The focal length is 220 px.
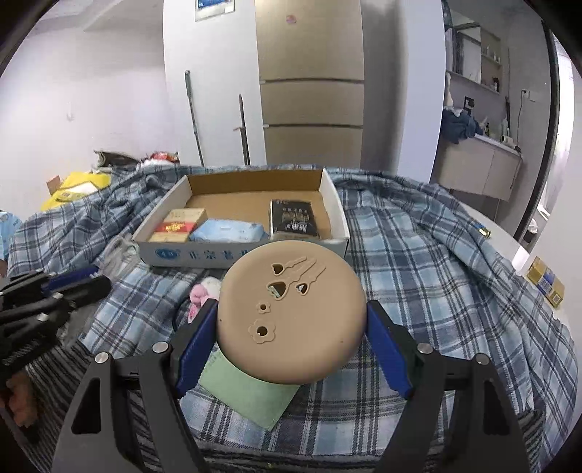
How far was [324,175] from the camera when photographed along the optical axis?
334 mm

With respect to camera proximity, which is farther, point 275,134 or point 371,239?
point 275,134

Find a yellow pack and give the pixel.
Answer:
(545,284)

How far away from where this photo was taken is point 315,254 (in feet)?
0.400

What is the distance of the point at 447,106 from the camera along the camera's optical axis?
87.3 centimetres

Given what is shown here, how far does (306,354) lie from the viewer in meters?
0.089

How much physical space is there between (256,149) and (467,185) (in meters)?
1.579

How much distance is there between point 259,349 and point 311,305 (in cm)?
3.3

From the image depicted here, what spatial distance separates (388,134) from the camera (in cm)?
125.0

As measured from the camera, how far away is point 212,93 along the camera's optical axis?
1.356 m

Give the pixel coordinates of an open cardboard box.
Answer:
[243,251]

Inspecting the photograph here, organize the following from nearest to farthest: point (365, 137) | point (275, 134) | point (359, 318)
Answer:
point (359, 318) → point (275, 134) → point (365, 137)

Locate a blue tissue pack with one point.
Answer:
(227, 231)

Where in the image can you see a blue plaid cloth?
[418, 273]

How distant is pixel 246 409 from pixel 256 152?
174.3cm

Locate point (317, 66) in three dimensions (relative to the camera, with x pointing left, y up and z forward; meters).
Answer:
(-0.130, 0.849, 0.824)

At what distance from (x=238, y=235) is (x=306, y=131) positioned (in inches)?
39.49

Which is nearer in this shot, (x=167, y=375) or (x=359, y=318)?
(x=167, y=375)

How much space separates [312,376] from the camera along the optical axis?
86mm

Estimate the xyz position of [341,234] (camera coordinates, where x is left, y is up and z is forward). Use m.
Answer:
(-0.053, 0.009, 0.229)

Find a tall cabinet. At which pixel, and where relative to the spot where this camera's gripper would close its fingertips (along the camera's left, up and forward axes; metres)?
[309, 91], offset (-0.094, 0.780, 0.785)

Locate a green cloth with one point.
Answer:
(250,395)

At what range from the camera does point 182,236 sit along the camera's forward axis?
24.0 centimetres
